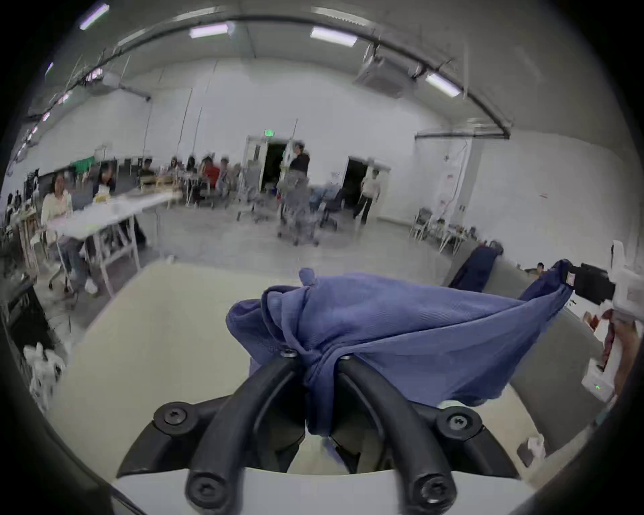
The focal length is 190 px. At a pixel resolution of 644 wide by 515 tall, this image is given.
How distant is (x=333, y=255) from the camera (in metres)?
2.895

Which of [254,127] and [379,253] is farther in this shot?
[254,127]

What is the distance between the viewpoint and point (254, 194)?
130.61 inches

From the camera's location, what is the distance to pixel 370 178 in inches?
252.03

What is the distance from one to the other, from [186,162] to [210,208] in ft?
11.256

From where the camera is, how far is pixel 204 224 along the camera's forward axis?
2.896 metres

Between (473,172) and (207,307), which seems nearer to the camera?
(207,307)

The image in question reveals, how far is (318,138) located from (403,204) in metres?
4.109

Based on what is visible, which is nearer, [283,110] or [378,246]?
[378,246]

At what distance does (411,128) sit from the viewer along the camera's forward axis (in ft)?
18.725

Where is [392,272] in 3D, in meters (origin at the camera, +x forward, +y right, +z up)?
(2.824, 1.092, -0.219)

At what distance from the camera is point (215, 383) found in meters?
0.443

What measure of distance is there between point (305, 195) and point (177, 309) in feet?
7.164

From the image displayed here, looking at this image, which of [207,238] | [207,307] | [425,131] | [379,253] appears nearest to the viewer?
[207,307]

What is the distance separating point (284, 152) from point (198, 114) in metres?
3.602

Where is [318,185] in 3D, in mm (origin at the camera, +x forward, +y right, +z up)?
(6323, -134, 2551)

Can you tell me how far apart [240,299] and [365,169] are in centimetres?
677.0

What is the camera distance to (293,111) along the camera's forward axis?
5.101m

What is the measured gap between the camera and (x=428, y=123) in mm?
5584

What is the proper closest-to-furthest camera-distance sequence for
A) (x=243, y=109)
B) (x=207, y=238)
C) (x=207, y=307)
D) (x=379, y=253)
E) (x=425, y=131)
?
(x=207, y=307) → (x=207, y=238) → (x=379, y=253) → (x=243, y=109) → (x=425, y=131)

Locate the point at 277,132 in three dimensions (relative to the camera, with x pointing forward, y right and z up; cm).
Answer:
(535.1, -148.9, 420.6)

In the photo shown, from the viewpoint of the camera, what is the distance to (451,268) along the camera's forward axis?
1.154 metres

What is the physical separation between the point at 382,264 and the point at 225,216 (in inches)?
124.59
